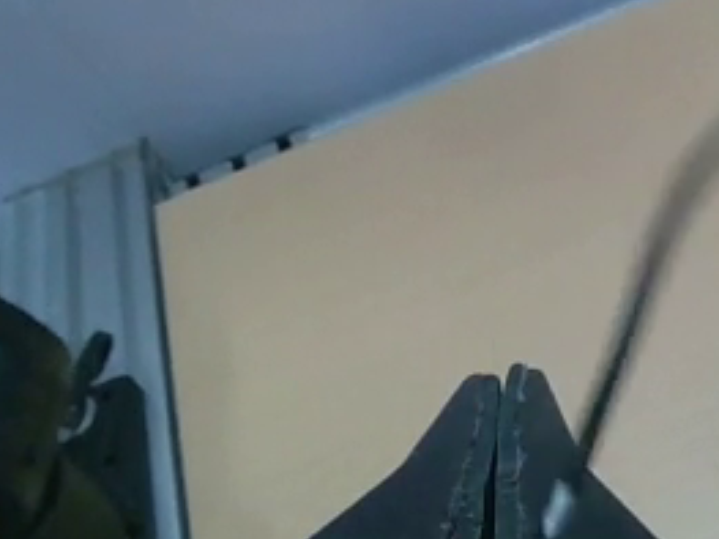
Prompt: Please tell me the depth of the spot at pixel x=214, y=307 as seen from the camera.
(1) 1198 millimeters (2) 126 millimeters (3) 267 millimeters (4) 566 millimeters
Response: 4

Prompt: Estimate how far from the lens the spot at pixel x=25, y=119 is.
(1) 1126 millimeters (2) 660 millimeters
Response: 2

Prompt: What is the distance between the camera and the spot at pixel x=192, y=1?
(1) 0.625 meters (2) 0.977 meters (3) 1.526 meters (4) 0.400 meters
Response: 1

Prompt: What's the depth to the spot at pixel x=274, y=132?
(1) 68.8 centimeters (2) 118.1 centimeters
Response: 1

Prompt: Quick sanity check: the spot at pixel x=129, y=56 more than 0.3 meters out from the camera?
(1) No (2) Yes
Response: 2

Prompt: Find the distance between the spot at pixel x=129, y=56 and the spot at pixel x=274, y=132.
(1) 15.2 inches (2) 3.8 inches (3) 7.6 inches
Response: 2

